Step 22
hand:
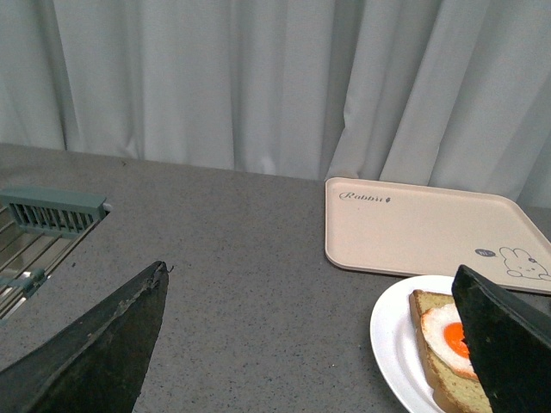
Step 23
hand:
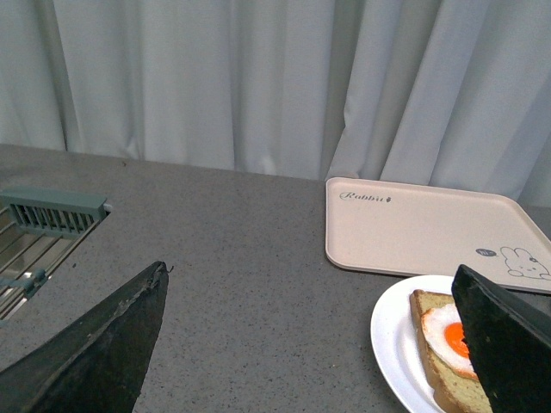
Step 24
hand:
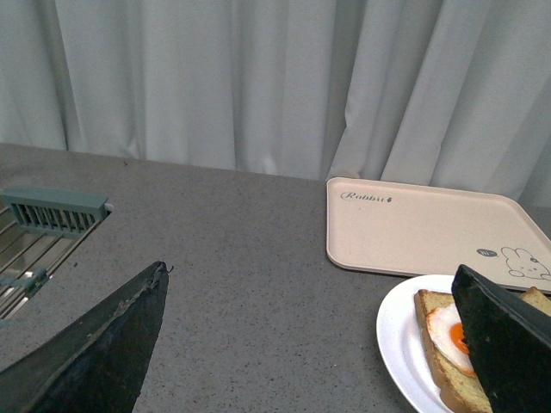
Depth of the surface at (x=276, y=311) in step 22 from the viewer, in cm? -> Roughly 42.9 centimetres.
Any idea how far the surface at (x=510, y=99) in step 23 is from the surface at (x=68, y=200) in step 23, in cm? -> About 77.4 centimetres.
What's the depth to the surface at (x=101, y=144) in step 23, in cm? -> Roughly 75.0 centimetres from the viewpoint.
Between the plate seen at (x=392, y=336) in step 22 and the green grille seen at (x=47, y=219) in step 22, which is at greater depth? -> The green grille sits farther back.
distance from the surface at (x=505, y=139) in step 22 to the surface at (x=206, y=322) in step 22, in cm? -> About 59.8 centimetres apart.
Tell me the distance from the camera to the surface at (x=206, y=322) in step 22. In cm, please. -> 40.9 centimetres from the camera.
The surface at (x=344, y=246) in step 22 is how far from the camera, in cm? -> 54.1 centimetres, roughly.
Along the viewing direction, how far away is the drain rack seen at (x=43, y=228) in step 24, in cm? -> About 61.8 centimetres.
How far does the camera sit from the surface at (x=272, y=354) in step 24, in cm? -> About 37.8 centimetres from the camera.
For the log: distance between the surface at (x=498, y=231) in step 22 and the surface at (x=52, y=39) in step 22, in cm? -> 90.5 centimetres or so.
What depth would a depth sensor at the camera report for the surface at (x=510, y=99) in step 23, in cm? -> Close to 57.5 centimetres.
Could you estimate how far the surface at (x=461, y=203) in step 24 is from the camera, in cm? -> 68.1 centimetres.
